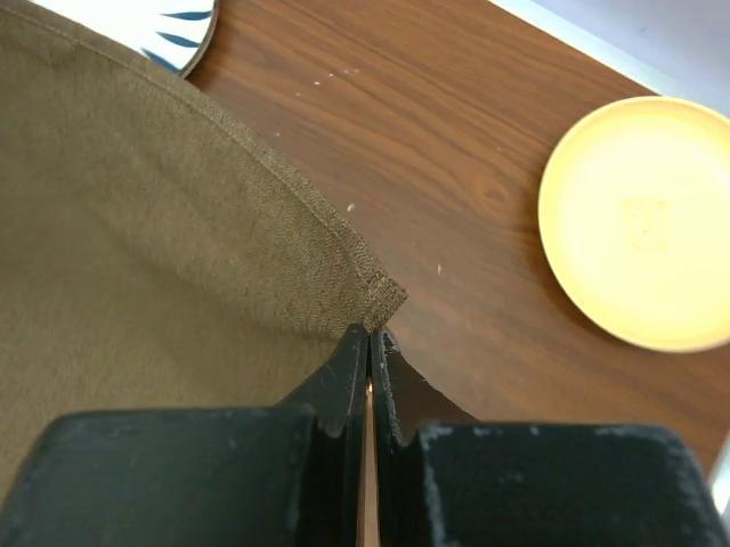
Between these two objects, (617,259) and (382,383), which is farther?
(617,259)

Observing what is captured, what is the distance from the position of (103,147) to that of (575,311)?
35.4cm

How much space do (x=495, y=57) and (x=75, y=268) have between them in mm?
370

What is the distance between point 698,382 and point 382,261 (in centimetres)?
27.1

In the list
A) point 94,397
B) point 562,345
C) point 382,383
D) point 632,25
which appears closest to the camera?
point 382,383

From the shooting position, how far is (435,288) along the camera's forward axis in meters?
0.355

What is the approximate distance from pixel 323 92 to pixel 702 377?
1.264ft

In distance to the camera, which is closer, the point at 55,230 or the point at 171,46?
the point at 55,230

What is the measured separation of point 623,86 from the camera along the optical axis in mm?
384

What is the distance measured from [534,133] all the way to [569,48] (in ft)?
0.286

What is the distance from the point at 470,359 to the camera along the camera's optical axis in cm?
35.0

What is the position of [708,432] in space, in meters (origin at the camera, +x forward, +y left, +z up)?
(0.350, -0.264, -0.120)

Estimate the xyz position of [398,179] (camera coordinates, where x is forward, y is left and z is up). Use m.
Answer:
(0.366, -0.020, 0.082)

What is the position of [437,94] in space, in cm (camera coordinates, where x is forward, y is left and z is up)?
(37.6, -5.3, 15.7)

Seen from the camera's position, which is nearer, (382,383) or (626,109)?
(382,383)

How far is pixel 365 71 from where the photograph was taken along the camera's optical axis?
376 millimetres

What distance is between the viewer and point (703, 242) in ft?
1.191

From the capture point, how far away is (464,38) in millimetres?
384

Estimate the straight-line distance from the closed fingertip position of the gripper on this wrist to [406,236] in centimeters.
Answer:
21.9

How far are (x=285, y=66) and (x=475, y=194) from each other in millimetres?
191

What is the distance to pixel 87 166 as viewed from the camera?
28.4 centimetres

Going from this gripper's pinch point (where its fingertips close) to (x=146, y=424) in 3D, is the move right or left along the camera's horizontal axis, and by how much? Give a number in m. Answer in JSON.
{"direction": "left", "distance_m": 0.016}

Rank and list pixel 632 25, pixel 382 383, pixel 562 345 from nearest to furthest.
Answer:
pixel 382 383 < pixel 562 345 < pixel 632 25

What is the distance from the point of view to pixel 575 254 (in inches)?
14.05

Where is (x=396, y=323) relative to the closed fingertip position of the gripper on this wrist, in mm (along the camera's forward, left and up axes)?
(201, -19, -15)

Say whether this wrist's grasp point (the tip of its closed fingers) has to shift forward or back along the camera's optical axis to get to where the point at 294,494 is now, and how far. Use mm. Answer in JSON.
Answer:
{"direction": "back", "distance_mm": 115}

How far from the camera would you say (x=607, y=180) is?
14.45 inches
